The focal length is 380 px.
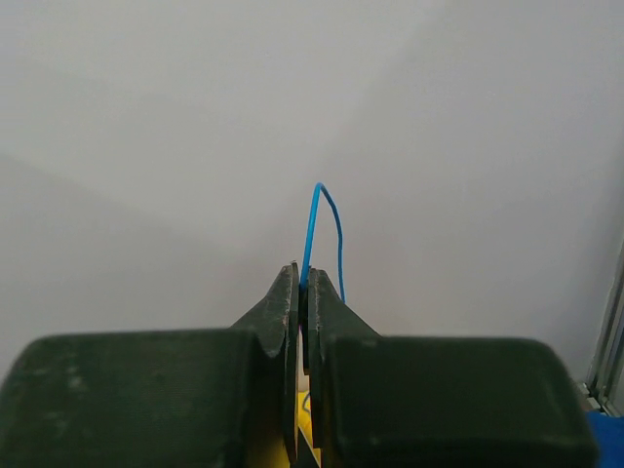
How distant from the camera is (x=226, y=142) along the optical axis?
1.557 ft

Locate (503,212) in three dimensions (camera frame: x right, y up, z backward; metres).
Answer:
(0.264, 0.030, -0.528)

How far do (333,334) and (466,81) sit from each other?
44.8 cm

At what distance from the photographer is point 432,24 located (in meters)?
0.414

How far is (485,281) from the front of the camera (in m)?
0.588

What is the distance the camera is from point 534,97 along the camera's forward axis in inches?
17.83

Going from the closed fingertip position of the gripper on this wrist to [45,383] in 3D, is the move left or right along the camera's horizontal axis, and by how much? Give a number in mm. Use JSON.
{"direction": "left", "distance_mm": 20}

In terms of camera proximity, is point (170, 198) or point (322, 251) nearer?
point (170, 198)

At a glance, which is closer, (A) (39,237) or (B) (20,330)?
(A) (39,237)

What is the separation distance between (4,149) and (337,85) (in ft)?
1.383

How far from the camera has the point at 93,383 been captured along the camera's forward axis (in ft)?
0.105

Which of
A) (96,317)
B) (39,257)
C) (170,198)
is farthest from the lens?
(96,317)

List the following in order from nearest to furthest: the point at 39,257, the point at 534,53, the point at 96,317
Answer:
the point at 534,53, the point at 39,257, the point at 96,317

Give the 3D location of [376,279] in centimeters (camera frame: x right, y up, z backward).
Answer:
(9.6, -6.9, -58.1)

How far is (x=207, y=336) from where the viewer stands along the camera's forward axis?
35 millimetres

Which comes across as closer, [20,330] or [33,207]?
[33,207]

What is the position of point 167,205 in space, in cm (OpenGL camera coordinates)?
(-19.7, 3.8, -51.3)

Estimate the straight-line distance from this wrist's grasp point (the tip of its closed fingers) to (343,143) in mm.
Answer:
355

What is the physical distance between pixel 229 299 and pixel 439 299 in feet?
1.081

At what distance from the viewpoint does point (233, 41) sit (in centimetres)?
42.1

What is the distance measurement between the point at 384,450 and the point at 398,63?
18.29 inches

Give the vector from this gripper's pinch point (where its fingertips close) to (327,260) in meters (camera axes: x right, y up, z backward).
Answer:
(0.023, -0.022, -0.413)

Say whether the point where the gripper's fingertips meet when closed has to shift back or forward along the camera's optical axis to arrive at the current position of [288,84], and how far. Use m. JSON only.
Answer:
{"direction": "forward", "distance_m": 0.293}

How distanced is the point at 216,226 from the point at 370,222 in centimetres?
21.4

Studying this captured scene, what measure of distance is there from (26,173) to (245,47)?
1.074 feet

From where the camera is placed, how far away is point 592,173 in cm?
50.3

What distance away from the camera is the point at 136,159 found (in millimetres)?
482
